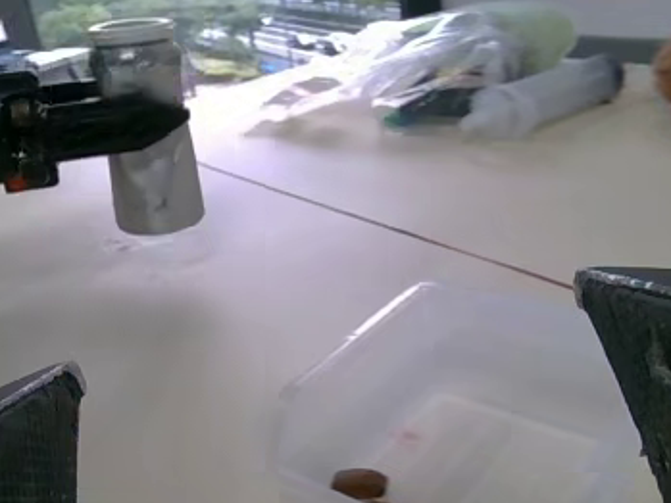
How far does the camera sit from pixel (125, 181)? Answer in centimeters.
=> The distance from the camera to pixel (125, 181) is 38.2 cm.
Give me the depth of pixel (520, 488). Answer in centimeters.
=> Pixel (520, 488) has a depth from the camera of 23.7 cm.
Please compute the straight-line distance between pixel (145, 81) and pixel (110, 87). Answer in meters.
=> Measured in 3D, the distance from pixel (145, 81) to pixel (110, 87) is 0.017 m.
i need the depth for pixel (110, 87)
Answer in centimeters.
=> The depth of pixel (110, 87) is 35.5 cm.
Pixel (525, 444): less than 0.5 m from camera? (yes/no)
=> yes
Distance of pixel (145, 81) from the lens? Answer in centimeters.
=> The z-distance from the camera to pixel (145, 81) is 35.7 cm.
